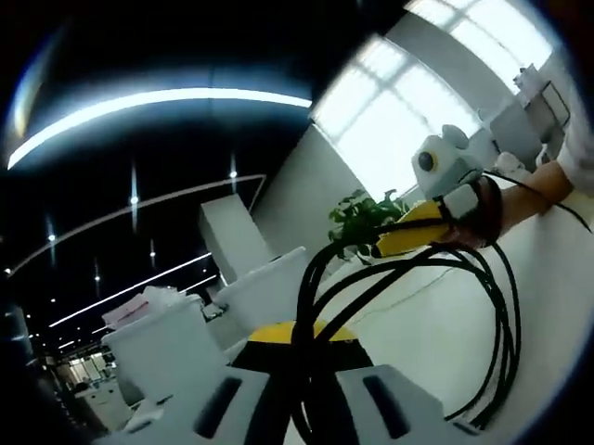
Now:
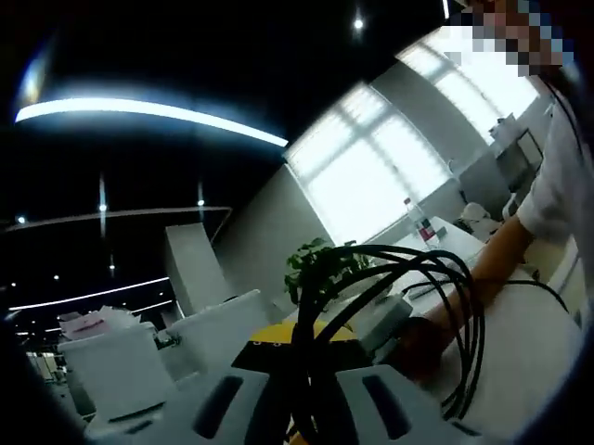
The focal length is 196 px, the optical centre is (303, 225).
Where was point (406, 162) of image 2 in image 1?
[434, 112]
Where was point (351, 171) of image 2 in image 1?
[380, 123]
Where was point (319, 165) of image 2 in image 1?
[347, 121]
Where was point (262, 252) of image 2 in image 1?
[300, 214]
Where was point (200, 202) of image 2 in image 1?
[233, 174]
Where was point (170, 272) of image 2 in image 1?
[210, 247]
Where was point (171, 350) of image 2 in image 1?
[219, 320]
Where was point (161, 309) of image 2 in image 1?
[206, 285]
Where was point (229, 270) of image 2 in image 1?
[270, 234]
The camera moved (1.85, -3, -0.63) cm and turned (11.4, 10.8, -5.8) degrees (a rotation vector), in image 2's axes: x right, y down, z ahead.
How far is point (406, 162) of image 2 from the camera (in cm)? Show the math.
Match in image 1: (434, 112)
Lens distortion: too large to triangulate
Estimated depth: about 203.5 cm
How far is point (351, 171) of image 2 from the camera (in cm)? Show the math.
Match in image 1: (380, 123)
Lens distortion: too large to triangulate
Estimated depth: about 245.1 cm
